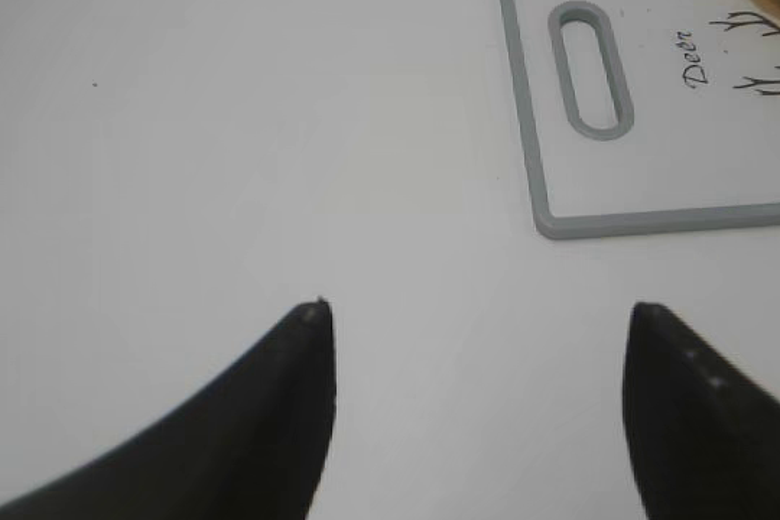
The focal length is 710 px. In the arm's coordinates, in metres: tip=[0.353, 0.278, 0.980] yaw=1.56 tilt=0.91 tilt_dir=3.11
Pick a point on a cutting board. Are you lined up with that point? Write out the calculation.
Cutting board: at (685, 103)
Spot straight below the gripper: (453, 515)
Offset right in the image ≈ 0.135 m
Offset up in the image ≈ 0.223 m
Image right, in the arm's axes = (cos(yaw), sin(yaw)) = (cos(1.56), sin(1.56)) = (0.011, 1.000)
Image up, in the arm's axes = (-sin(yaw), cos(yaw)) = (-1.000, 0.011)
Move = offset right × image right + offset up × image up = 0.135 × (0.011, 1.000) + 0.223 × (-1.000, 0.011) = (-0.222, 0.137) m
Goal = tip + move = (0.353, 0.278) + (-0.222, 0.137) = (0.131, 0.415) m
Length of the move = √((-0.222)² + 0.137²) = 0.261 m
Lined up (within 0.02 m)? 0.261 ≥ 0.02, so no
